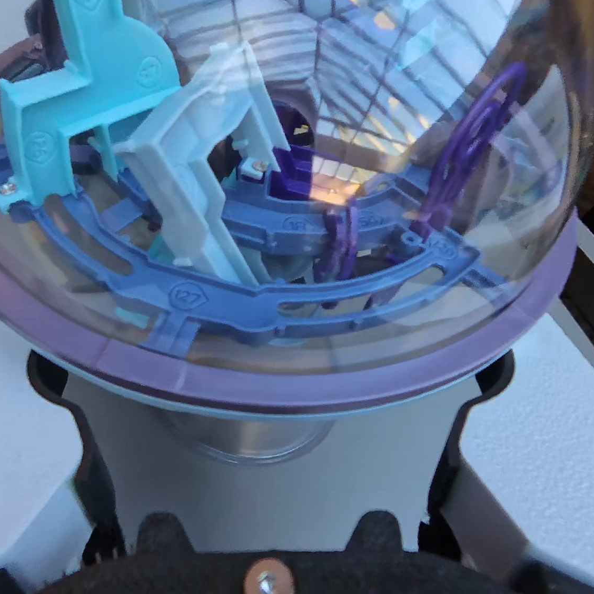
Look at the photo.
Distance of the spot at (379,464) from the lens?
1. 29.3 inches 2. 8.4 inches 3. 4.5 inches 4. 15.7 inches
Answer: 2
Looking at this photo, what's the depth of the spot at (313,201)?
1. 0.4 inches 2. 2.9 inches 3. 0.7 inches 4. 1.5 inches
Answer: 2
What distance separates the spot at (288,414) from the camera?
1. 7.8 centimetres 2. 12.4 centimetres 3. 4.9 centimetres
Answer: 1
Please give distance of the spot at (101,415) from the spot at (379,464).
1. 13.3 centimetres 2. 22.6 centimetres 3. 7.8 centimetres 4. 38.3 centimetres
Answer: 1
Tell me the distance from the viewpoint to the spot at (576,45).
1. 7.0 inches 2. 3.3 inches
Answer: 2
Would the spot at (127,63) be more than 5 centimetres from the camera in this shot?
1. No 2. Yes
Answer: 2
